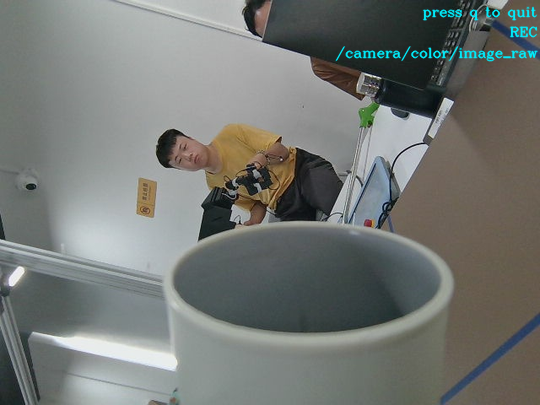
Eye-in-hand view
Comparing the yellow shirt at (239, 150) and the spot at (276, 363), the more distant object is the yellow shirt at (239, 150).
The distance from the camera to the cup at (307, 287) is 156 millimetres.
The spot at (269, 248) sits 154 millimetres from the camera.
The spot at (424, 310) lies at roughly 104 millimetres from the camera.
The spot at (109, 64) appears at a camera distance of 2688 millimetres.
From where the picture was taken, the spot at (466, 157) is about 600 millimetres away.
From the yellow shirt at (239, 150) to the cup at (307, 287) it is 1979 millimetres.
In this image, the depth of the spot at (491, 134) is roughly 551 millimetres.
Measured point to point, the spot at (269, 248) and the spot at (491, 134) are 517 millimetres apart.
